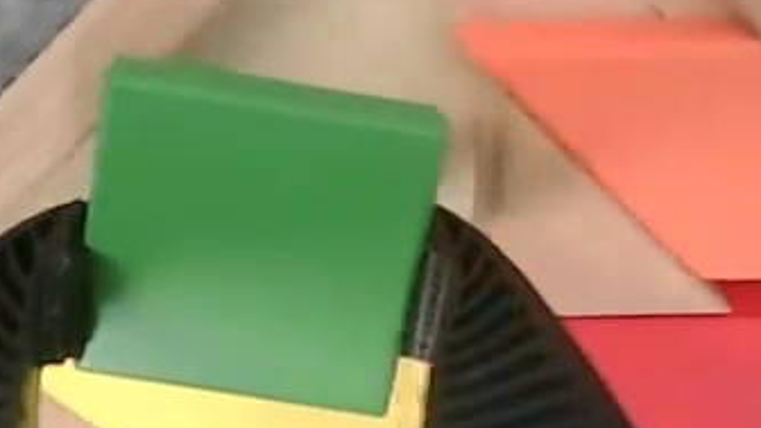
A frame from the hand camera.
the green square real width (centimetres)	3.6
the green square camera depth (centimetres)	11.0
